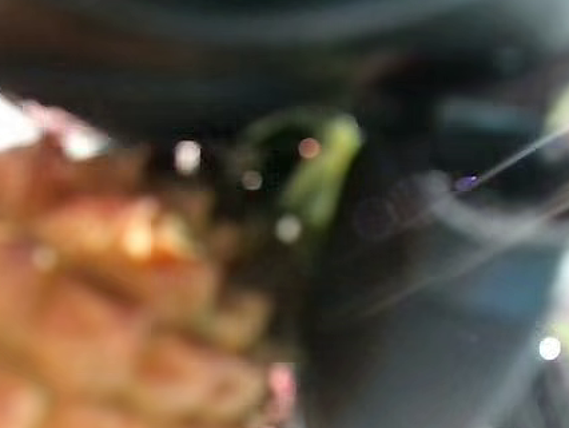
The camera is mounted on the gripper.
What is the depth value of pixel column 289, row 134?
Roughly 2.7 in.
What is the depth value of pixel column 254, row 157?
Roughly 3.2 in.
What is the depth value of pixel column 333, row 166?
Roughly 3.0 in.
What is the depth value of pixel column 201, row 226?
Roughly 3.1 in.
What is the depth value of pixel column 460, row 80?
Roughly 2.2 in.
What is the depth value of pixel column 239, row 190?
Roughly 3.2 in.
